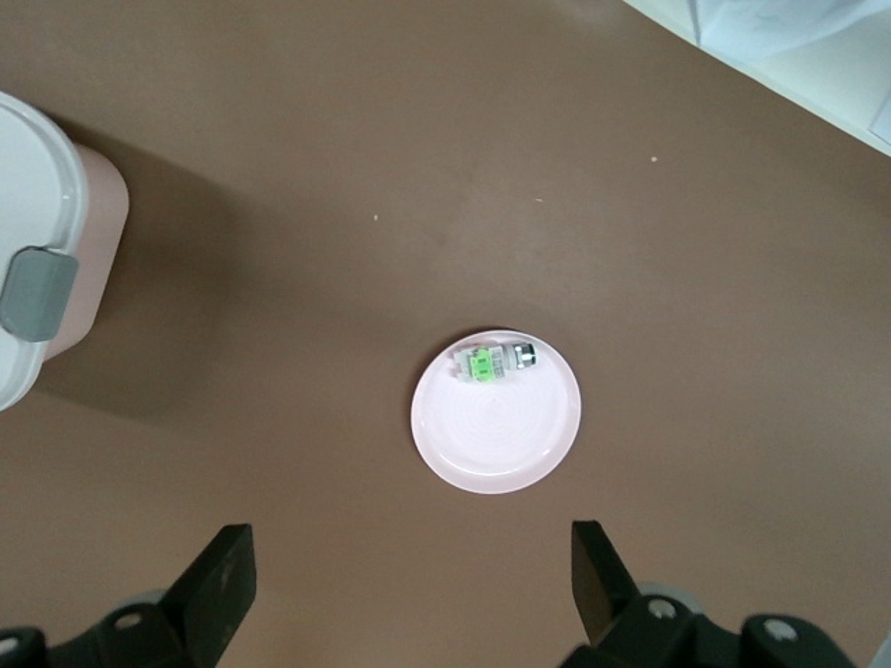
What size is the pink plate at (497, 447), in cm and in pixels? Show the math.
Real span ≈ 18.7 cm
Edges: (411, 412), (581, 412)
Span in pixels = 581 - 411 = 170 px
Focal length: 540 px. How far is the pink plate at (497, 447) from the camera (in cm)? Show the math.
Depth = focal length · real span / span in pixels = 540 · 18.7 / 170 = 59.4 cm
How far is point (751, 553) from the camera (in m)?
0.671
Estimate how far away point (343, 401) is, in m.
0.573
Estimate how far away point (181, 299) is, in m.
0.533
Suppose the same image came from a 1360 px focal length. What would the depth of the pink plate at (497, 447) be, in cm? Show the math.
Depth = focal length · real span / span in pixels = 1360 · 18.7 / 170 = 149.6 cm
